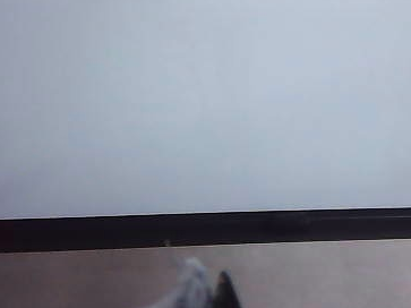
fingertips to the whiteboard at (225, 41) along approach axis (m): 0.313
